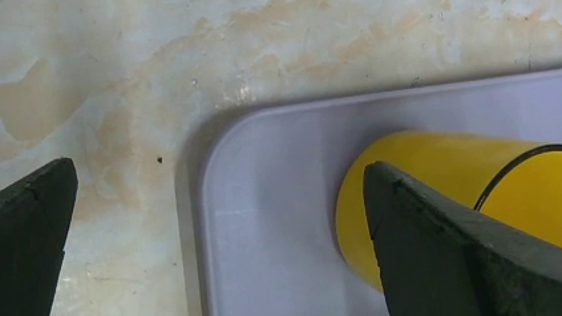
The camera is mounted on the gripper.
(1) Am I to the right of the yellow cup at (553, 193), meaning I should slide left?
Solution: no
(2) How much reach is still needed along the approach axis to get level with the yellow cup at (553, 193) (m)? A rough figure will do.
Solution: roughly 0.03 m
